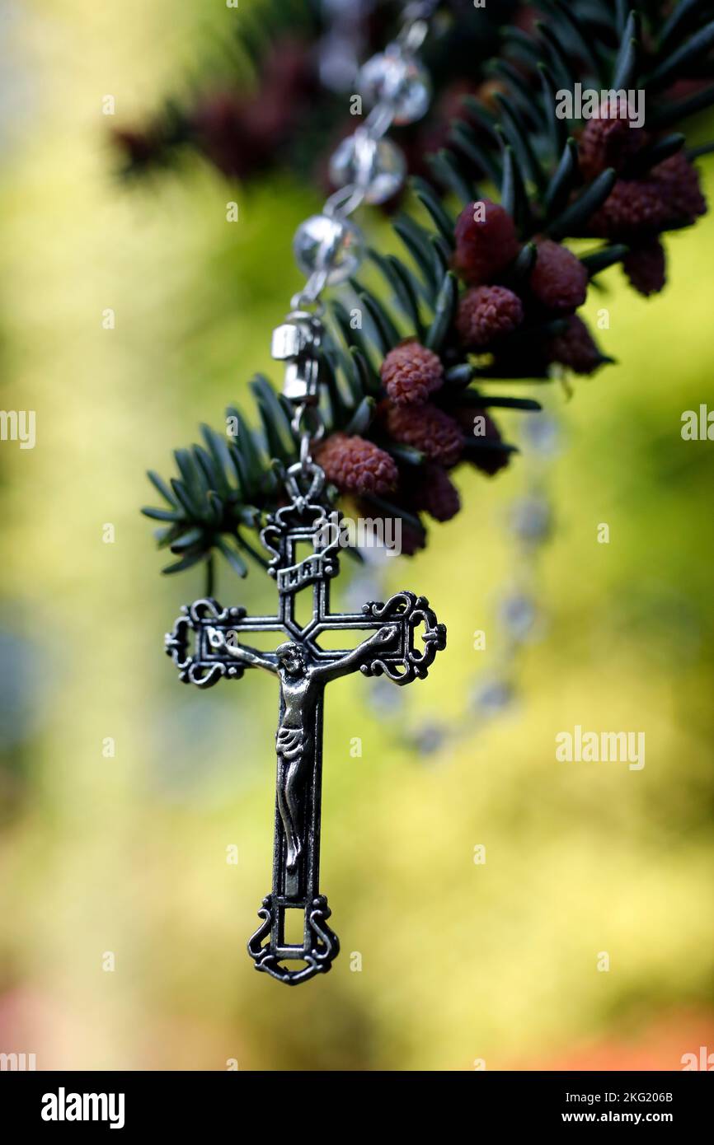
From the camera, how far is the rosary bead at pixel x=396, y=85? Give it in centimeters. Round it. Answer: About 18 cm.
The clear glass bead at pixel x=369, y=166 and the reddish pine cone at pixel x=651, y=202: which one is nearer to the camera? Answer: The reddish pine cone.
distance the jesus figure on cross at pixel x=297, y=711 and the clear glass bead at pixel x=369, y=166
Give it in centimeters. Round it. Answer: About 6 cm.
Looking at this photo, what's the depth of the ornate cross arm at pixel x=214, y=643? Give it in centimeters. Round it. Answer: About 16 cm.
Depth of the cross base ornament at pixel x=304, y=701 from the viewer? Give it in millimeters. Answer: About 152 mm.
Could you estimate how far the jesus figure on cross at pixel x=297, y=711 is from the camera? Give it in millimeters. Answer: About 152 mm.
